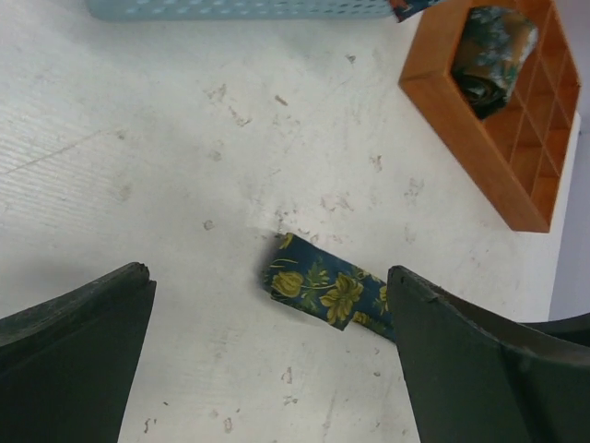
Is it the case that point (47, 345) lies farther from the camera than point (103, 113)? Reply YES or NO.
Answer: NO
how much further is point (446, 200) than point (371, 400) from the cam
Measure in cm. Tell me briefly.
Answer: Around 8.0 cm, I think.
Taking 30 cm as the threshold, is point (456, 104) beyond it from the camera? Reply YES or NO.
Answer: YES
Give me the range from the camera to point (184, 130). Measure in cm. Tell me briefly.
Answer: Close to 25.0 cm.
